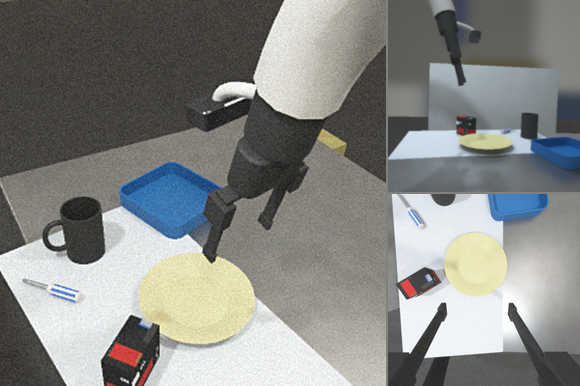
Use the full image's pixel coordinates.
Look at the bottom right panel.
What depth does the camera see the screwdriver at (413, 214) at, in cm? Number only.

31.0

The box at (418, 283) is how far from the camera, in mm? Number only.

272

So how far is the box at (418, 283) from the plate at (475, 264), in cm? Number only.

17.3

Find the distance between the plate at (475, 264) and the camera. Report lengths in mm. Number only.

361

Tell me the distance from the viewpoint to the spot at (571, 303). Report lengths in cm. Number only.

42.7

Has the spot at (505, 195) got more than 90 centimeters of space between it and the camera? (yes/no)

No

